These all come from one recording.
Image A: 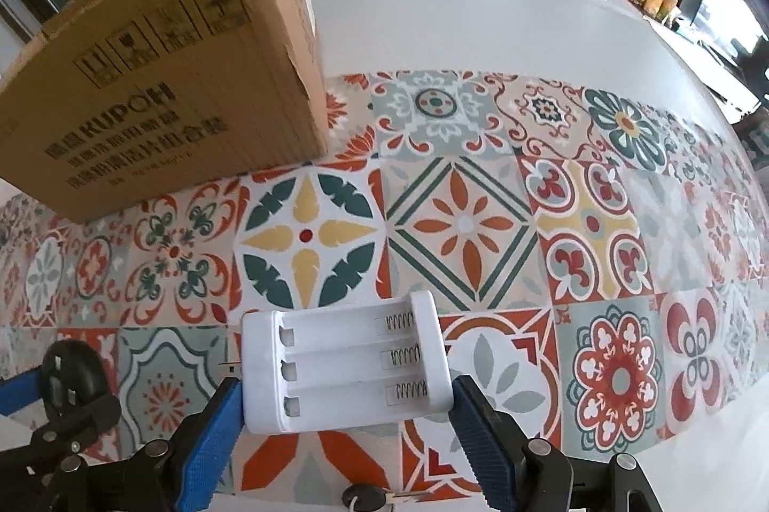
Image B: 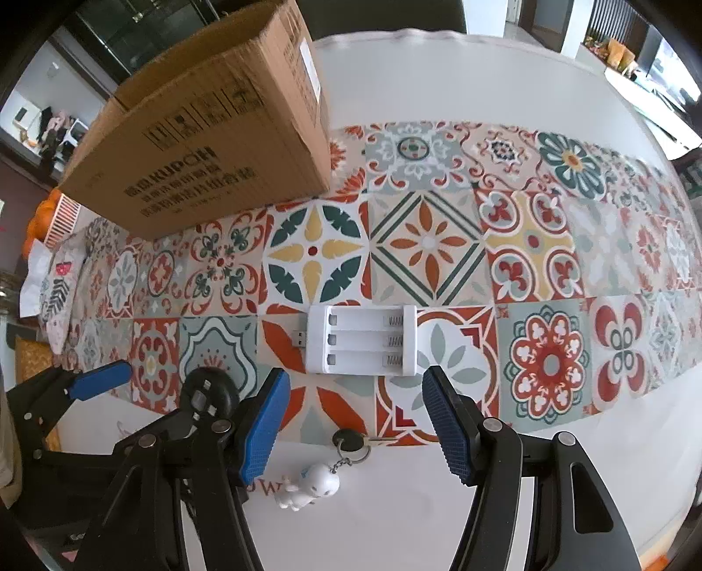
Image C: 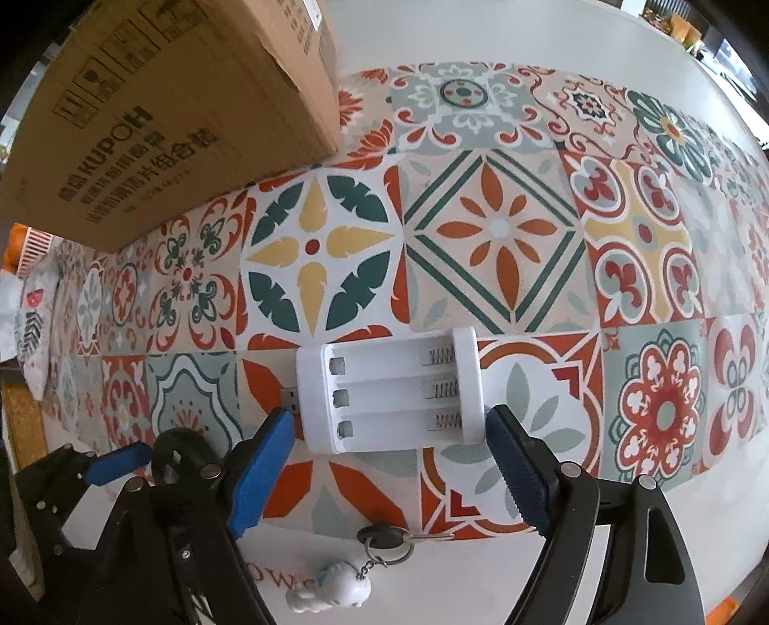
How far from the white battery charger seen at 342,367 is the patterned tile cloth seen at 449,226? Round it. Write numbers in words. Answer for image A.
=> ten centimetres
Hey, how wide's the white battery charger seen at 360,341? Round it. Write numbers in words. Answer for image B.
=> five centimetres
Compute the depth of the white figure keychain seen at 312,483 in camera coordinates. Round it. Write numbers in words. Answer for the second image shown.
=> fifteen centimetres
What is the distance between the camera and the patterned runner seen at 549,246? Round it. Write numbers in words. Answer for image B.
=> eighteen centimetres
